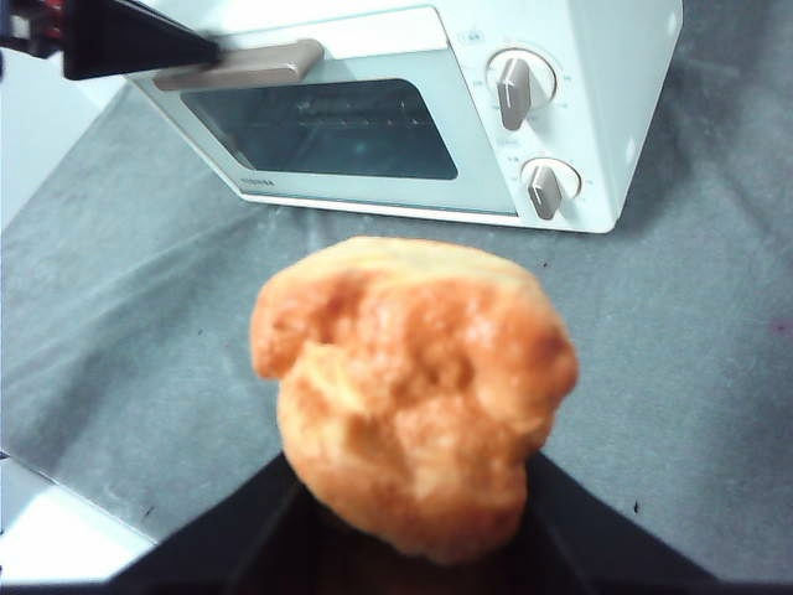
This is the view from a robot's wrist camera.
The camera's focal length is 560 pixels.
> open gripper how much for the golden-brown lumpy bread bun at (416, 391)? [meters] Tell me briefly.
Looks like 0.046 m.
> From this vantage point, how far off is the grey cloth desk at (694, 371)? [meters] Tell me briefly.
Depth: 0.327 m.
